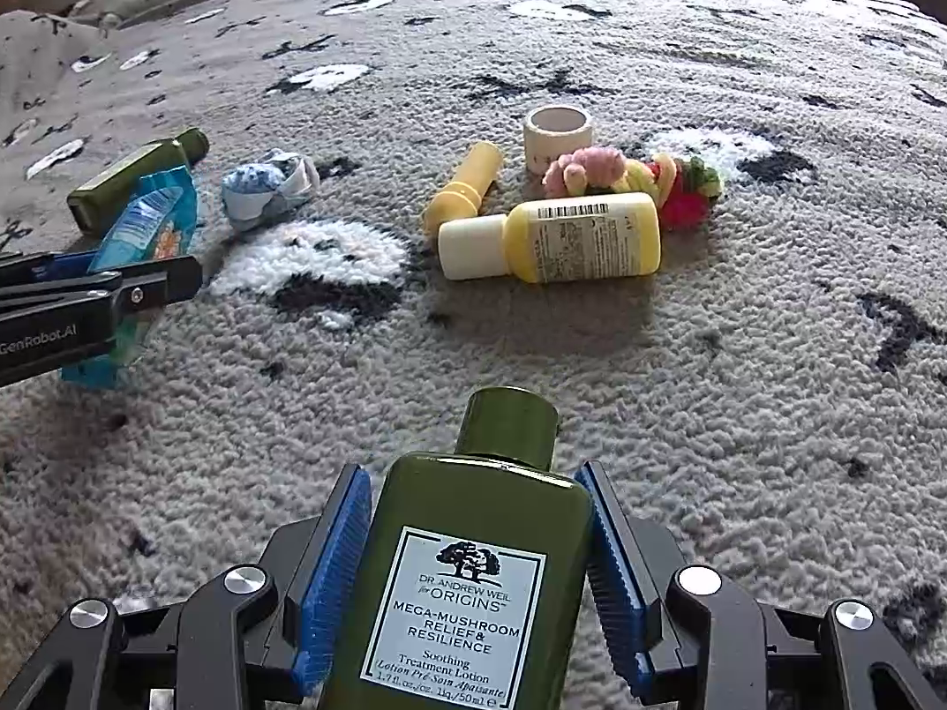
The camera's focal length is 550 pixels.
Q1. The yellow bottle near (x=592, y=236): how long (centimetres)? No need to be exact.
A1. 8 centimetres

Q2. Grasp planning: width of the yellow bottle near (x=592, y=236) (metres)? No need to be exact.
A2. 0.03 metres

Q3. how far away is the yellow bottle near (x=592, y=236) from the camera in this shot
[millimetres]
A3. 185 millimetres

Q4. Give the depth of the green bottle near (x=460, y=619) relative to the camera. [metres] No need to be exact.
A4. 0.08 metres

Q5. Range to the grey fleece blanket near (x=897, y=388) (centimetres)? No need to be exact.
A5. 15 centimetres

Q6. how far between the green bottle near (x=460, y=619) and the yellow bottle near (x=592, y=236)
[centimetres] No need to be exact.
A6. 14 centimetres

